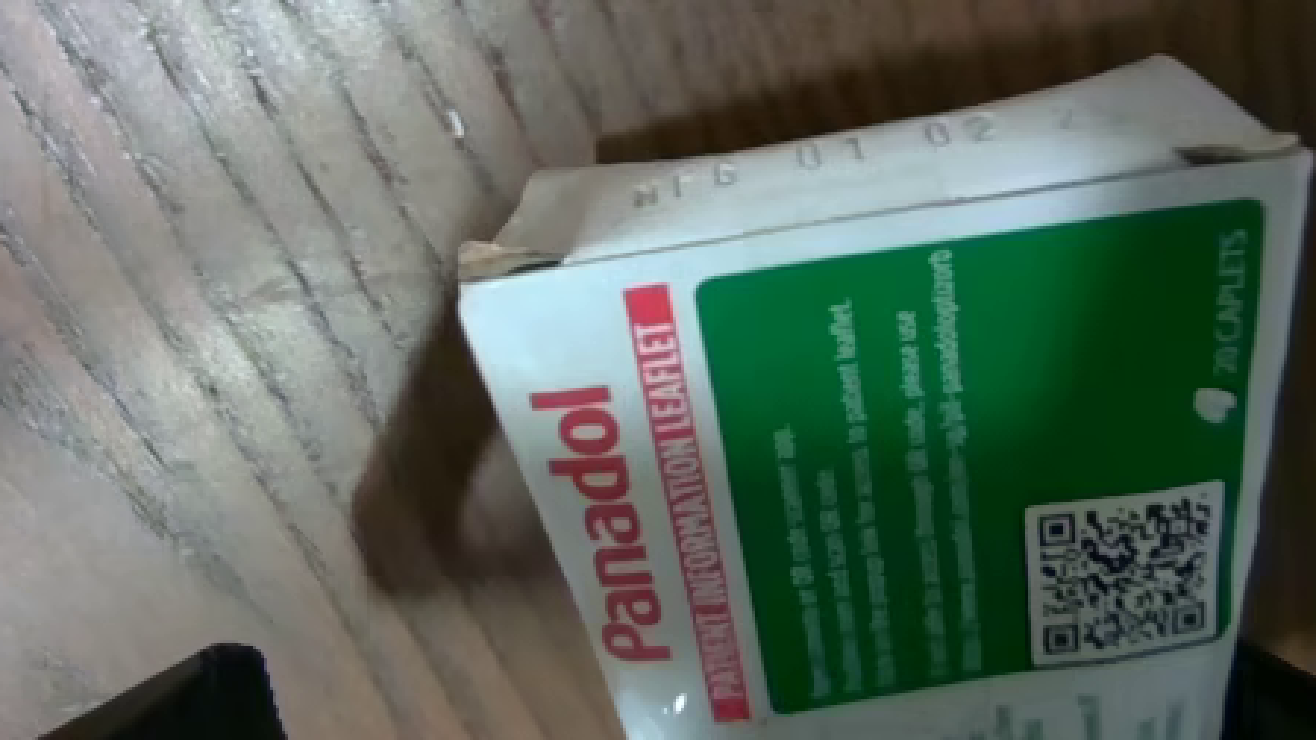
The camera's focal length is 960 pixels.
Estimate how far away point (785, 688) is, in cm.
7.2
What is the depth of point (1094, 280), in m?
0.059
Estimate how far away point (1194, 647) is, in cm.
7.0
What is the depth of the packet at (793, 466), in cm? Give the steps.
Actual span ~ 5.0 cm
Edge pixels: (521, 466), (1264, 466)
Apparent span = 1264 - 521 = 743 px
Depth = focal length * actual span / apparent span = 960 * 5.0 / 743 = 6.5 cm
